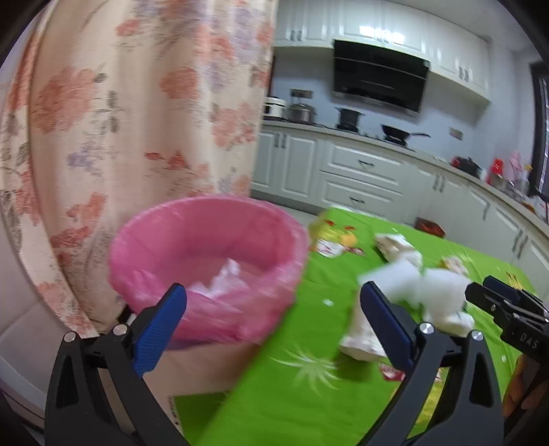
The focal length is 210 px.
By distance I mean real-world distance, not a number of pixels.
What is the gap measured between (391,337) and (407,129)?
2316 mm

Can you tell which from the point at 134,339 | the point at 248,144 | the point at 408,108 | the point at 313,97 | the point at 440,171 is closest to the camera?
the point at 134,339

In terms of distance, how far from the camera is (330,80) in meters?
1.800

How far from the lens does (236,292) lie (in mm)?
160

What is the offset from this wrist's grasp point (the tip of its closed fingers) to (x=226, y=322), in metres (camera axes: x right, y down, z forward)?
(-0.036, 0.041, 0.020)

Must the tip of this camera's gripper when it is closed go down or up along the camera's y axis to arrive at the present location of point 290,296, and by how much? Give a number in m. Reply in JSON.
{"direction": "down", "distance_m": 0.044}

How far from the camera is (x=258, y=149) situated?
1893 mm

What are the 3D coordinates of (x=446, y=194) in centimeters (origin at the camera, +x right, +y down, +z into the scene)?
(145.1, -26.3, 131.5)

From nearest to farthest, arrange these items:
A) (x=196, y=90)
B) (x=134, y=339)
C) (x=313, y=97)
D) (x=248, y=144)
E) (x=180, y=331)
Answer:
(x=134, y=339), (x=180, y=331), (x=196, y=90), (x=248, y=144), (x=313, y=97)

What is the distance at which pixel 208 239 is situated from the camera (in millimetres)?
366

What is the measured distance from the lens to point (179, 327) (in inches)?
5.54

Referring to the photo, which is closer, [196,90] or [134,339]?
[134,339]

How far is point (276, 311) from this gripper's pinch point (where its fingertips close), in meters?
0.098

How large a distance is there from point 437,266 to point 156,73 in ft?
2.221

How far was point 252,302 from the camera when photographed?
0.163 metres

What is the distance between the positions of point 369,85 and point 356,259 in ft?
6.557

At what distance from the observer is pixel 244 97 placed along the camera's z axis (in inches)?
20.66

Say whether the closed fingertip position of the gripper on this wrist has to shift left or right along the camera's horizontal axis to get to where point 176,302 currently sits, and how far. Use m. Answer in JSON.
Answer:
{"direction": "left", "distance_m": 0.049}

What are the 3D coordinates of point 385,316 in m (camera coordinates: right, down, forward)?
(0.051, 0.041, 0.080)

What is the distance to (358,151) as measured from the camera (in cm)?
154.5

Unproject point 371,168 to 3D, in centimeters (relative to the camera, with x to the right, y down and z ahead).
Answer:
(80.1, -46.5, 155.0)

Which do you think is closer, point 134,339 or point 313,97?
point 134,339

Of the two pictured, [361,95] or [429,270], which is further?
[361,95]

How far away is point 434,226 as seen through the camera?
1.408 m

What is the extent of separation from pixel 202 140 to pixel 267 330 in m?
0.377

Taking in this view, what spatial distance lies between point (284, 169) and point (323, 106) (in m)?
0.878

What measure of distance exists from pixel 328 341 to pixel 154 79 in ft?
1.622
